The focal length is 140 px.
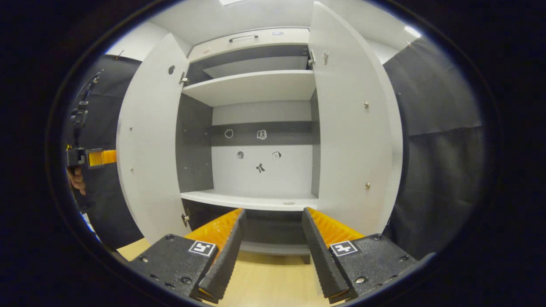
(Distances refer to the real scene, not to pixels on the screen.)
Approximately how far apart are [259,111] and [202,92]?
27.6 centimetres

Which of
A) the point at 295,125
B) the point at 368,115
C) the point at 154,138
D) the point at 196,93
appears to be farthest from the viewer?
the point at 295,125

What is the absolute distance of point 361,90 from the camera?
0.415 ft

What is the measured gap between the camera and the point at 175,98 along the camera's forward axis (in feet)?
1.239

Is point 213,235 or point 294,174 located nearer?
point 213,235

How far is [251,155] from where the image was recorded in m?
0.629

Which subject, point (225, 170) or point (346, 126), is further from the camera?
point (225, 170)

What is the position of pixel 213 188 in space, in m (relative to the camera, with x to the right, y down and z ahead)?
(-0.297, 0.197, 0.639)

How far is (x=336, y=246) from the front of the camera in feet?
0.211

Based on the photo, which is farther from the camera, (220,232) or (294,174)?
(294,174)

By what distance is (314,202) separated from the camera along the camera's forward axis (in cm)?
42.8

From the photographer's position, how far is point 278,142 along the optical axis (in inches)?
24.08

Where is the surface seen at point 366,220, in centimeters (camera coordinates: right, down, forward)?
(10.3, 8.3, 11.2)

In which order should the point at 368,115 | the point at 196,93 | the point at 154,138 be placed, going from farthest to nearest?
the point at 196,93 → the point at 154,138 → the point at 368,115

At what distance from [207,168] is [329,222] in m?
0.615

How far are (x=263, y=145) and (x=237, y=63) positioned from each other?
434 mm

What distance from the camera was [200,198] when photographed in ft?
1.351

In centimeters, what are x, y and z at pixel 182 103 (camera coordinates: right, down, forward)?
(-34.6, -21.9, 42.9)

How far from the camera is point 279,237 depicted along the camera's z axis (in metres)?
0.503

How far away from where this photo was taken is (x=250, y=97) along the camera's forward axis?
55.3 cm

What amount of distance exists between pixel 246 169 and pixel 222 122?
0.923ft

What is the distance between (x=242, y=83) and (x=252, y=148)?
12.55 inches

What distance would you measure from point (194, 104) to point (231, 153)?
310 mm
